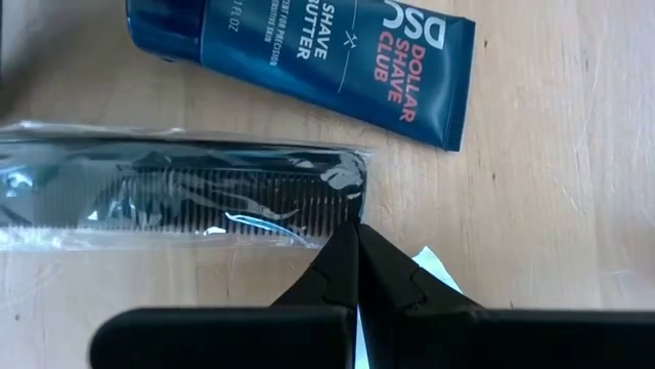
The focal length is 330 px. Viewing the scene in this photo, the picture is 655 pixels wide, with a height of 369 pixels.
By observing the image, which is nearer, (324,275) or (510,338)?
(510,338)

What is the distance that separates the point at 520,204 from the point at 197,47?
0.116 meters

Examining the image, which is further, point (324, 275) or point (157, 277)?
point (157, 277)

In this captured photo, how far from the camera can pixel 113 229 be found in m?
0.102

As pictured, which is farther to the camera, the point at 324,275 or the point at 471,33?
the point at 471,33

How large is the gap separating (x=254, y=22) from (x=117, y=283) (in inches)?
3.52

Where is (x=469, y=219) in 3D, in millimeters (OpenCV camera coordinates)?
(48, 12, 110)

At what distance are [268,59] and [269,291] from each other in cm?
7.2

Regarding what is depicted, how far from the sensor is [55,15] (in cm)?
10.1

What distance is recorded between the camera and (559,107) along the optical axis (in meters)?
0.115

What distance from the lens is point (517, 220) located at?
0.112 metres

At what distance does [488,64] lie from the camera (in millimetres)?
113

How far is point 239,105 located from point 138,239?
0.052m

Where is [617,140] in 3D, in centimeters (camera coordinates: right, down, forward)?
(10.3, -1.5, 11.6)

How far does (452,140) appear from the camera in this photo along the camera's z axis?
0.110 meters

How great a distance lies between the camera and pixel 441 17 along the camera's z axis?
0.109m

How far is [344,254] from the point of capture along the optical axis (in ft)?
0.266
